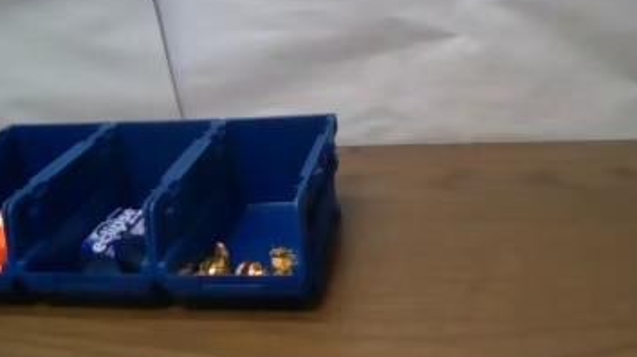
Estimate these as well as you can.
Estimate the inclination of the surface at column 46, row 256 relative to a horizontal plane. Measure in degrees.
84
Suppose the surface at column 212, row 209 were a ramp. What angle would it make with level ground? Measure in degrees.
88
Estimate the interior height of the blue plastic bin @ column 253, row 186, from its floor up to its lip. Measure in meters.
0.08
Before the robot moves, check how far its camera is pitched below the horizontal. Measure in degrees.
25
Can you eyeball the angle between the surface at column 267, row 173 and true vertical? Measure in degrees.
4
